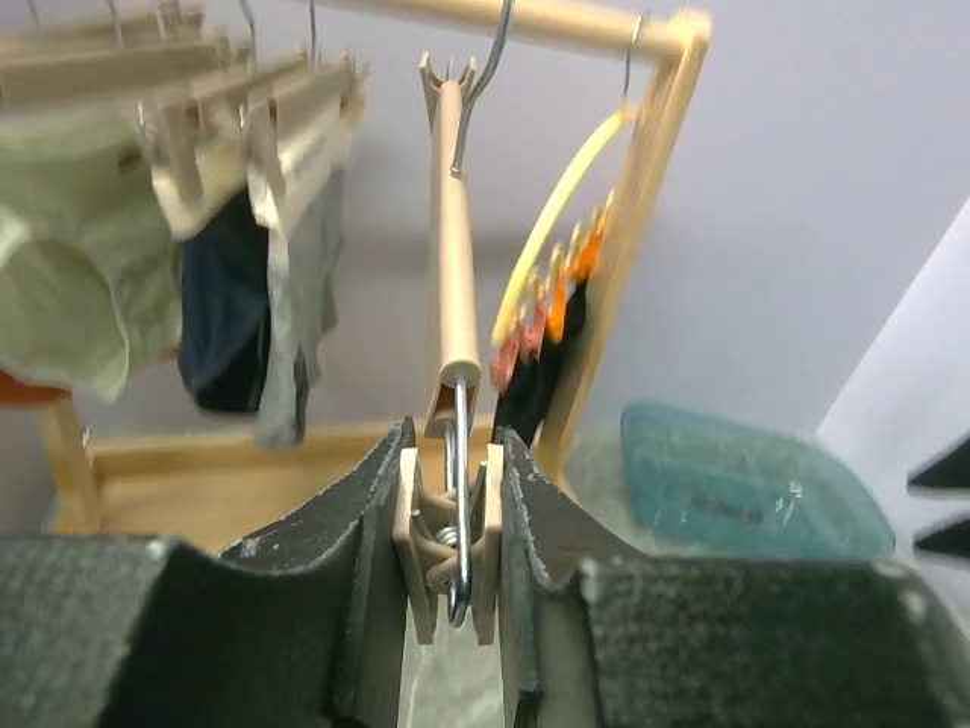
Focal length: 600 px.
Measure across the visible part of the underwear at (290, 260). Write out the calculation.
Physical size ≈ 23.2 cm
Opposite edges: (267, 448), (306, 130)
Size in the image = √((306 - 267)² + (448 - 130)²) = 320 px
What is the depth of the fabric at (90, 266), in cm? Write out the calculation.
Physical size ≈ 20.1 cm
Opposite edges: (90, 108), (90, 395)
Size in the image = 395 - 108 = 287 px
Depth = focal length · physical size / size in the image = 600 · 20.1 / 287 = 42.0 cm
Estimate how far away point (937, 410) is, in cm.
87.7
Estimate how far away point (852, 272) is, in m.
0.886
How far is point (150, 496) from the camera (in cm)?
69.4
